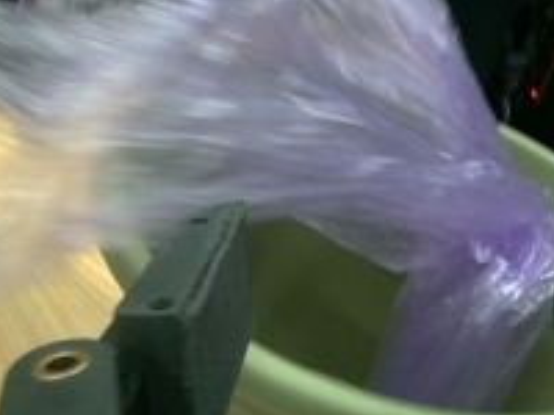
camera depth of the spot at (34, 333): 0.390m
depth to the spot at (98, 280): 0.437m
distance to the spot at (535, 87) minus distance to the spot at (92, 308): 1.652m
